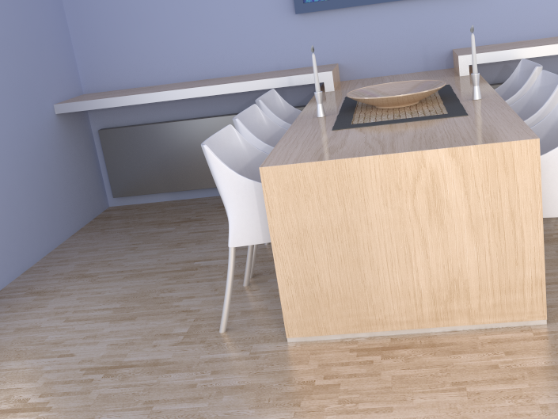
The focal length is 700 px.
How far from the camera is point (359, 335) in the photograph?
8.95 feet

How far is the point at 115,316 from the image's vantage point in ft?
10.9

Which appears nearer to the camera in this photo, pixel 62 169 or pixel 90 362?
pixel 90 362

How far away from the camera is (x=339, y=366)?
8.34 feet

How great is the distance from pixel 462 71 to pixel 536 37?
70 centimetres

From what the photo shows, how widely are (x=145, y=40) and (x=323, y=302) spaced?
288 centimetres

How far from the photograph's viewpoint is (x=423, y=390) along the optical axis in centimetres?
231

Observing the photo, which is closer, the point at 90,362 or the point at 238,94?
the point at 90,362

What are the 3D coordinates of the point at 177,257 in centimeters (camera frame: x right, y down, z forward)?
(-57, 27, 398)

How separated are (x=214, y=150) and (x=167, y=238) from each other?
145cm

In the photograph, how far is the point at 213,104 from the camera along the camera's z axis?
16.2 ft

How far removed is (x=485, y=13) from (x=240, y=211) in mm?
2572

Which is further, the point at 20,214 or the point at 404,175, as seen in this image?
the point at 20,214

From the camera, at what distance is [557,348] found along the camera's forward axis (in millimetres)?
2417

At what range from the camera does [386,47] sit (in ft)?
15.2

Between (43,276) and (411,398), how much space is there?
2.48 meters

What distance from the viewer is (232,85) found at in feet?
14.5

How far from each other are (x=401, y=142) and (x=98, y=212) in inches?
120

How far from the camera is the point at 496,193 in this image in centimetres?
247

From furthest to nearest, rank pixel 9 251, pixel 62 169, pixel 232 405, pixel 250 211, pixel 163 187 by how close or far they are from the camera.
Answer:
1. pixel 163 187
2. pixel 62 169
3. pixel 9 251
4. pixel 250 211
5. pixel 232 405

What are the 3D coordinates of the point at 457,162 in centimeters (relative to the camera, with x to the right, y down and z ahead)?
(64, -17, 246)

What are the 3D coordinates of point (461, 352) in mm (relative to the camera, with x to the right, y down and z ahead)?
(658, 515, 2499)

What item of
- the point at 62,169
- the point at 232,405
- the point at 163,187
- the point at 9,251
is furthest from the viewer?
the point at 163,187
